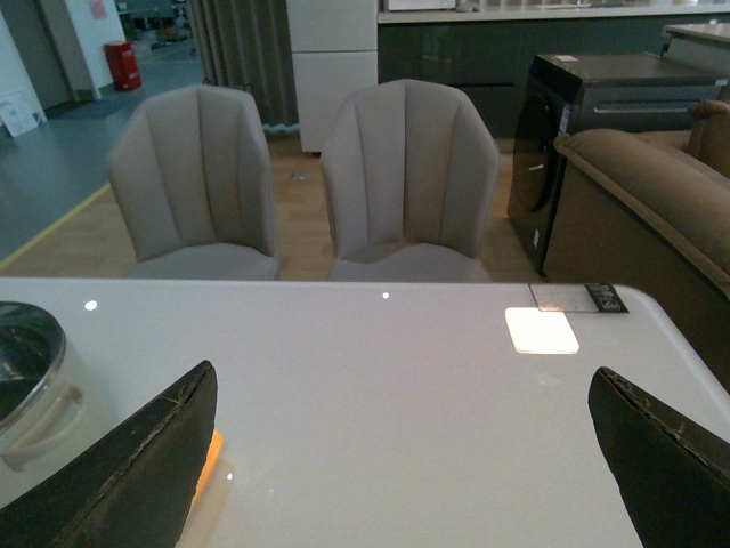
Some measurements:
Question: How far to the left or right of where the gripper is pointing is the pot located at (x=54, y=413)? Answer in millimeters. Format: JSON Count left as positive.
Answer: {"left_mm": 280}

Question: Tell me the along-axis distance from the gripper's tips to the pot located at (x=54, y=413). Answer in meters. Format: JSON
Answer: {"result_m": 0.204}

